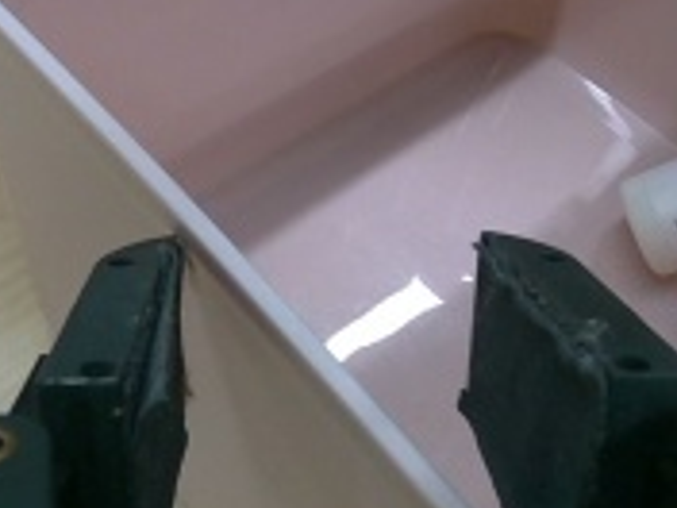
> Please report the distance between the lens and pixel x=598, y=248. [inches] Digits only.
10.5
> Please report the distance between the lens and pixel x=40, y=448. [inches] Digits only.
2.6
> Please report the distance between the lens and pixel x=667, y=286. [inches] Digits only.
10.2
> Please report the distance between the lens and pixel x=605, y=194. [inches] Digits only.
11.0
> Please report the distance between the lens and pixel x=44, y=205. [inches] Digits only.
6.3
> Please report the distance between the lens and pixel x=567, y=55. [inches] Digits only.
12.2
